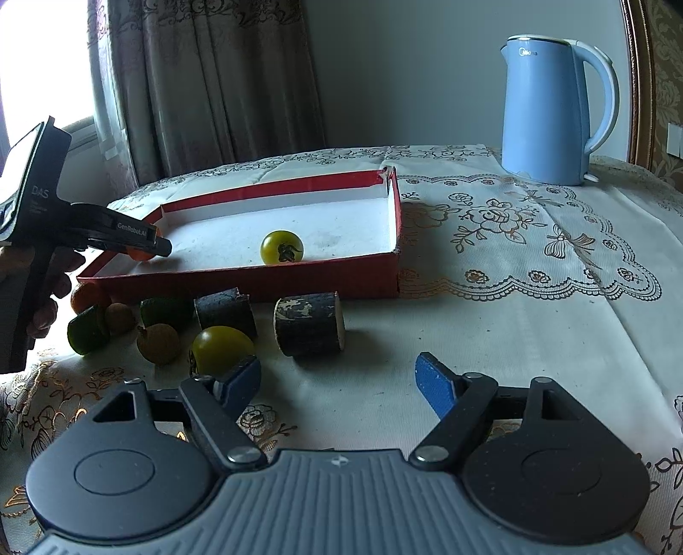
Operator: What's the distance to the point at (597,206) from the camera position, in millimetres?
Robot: 303 mm
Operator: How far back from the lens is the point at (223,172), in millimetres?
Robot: 649 mm
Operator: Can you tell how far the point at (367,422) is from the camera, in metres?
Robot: 0.140 m
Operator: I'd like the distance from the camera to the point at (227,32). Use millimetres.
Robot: 788 mm
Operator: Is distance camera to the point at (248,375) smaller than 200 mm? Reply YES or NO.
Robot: YES
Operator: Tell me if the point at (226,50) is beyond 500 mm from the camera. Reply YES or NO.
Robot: YES
